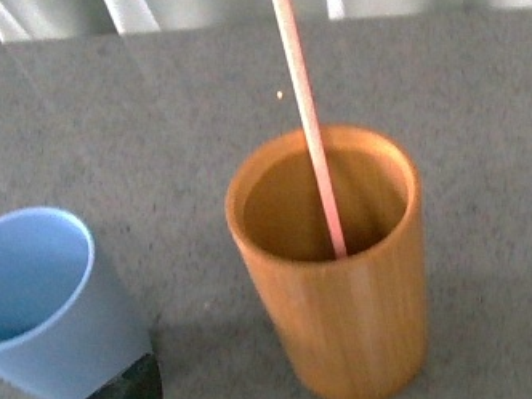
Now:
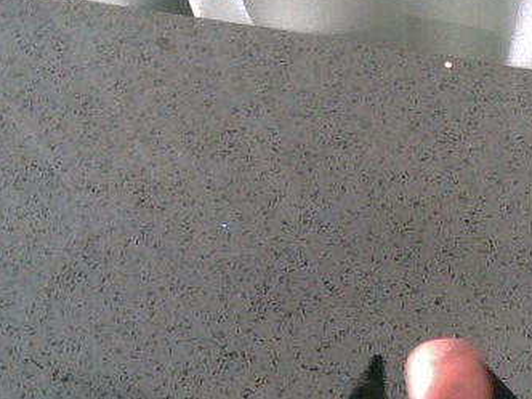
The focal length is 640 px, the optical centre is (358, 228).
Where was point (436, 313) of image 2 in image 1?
hidden
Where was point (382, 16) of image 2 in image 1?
[243, 0]
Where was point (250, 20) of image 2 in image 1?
[158, 26]
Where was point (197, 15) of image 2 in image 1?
[121, 31]
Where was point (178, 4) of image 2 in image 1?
[106, 25]
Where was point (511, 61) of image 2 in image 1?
[331, 12]
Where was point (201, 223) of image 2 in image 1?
[147, 128]
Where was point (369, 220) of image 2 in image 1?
[254, 101]
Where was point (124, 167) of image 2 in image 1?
[89, 113]
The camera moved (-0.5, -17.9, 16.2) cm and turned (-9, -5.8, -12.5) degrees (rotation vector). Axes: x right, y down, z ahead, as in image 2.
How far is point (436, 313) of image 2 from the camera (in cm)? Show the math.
Match in image 1: hidden, so can't triangulate
Depth by eye ~ 28.5 cm
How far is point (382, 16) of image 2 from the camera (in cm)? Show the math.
Match in image 1: (243, 0)
Lens distortion: small
Corrected for the turn = (243, 0) rotated by (9, 5.8, 12.5) degrees = (369, -132)
Disparity in y = -132 - 16 = -148 px
Pixels from centre = -132 - 228 = -360 px
Depth = (focal length * move down - pixels from centre * move ahead) / disparity = (640 * (-17.9) - (-360) * 16.2) / (-148) = (-11456 - (-5832)) / (-148) = -5624 / (-148) = 38.0 cm
